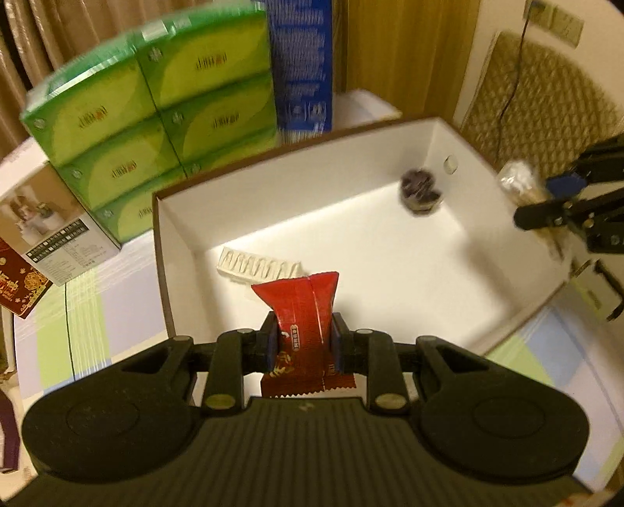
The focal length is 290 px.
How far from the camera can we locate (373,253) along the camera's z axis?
1.087 feet

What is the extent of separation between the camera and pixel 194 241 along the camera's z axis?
1.018ft

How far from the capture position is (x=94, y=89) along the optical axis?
0.17 metres

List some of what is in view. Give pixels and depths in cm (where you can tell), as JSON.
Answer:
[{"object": "dark round scrunchie", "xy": [419, 189], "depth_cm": 33.5}, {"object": "woven chair", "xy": [546, 105]}, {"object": "checked tablecloth", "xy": [86, 312], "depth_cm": 29.5}, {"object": "red snack packet", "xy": [302, 312], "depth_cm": 13.2}]

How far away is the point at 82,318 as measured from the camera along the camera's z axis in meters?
0.29

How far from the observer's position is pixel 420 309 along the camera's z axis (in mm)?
296

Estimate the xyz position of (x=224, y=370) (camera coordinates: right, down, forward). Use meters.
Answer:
(-0.024, 0.032, 0.075)

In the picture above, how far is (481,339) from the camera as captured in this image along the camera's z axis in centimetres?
27.0

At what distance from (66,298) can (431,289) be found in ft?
1.60

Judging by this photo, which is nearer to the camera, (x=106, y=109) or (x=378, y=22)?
(x=106, y=109)

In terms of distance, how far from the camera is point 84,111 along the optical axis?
18.4 cm

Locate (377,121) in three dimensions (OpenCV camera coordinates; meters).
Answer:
(0.070, -0.142, 0.286)

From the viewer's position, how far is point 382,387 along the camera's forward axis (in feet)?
0.22

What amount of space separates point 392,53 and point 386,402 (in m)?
0.68

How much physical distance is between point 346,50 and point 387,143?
0.30 metres

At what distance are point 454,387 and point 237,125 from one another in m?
0.32

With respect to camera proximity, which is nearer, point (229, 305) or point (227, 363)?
point (227, 363)

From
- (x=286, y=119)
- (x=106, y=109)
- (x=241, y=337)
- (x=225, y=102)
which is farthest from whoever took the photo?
(x=286, y=119)
